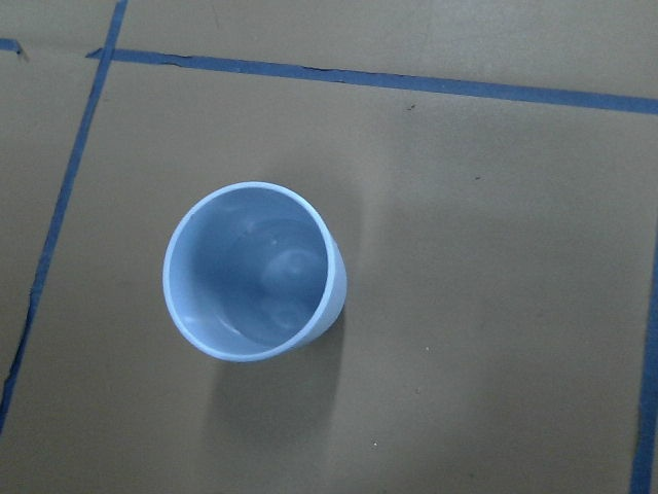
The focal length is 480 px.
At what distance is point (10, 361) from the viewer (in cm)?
33.7

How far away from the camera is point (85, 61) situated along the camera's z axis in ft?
1.225

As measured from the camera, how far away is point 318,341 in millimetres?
300

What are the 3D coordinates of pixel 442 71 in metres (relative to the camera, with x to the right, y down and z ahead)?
(0.075, -0.116, 0.318)

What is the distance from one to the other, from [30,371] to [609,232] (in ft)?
1.283

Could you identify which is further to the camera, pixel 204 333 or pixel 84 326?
pixel 84 326

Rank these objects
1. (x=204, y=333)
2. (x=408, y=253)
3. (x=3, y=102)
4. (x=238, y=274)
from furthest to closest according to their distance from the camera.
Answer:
(x=3, y=102)
(x=408, y=253)
(x=238, y=274)
(x=204, y=333)

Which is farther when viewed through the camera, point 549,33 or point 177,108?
point 177,108

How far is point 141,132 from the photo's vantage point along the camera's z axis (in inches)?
13.84

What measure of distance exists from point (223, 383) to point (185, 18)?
0.272 m

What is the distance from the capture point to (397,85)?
32.2 centimetres

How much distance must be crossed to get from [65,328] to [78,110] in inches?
6.53

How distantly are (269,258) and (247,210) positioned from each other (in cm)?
6.1

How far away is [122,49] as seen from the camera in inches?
14.51

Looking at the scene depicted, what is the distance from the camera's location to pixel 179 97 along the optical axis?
0.351 meters

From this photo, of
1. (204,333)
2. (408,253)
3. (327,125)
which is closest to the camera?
(204,333)

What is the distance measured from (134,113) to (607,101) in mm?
325

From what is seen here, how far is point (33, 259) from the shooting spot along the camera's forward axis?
34.8 centimetres

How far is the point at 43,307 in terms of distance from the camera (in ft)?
1.114

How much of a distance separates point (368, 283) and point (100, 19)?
0.991 ft

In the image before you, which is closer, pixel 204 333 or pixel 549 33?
pixel 204 333

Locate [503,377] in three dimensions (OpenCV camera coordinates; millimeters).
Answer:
(101, 77, 277)

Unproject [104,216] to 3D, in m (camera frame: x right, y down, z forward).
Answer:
(-0.164, -0.021, 0.344)
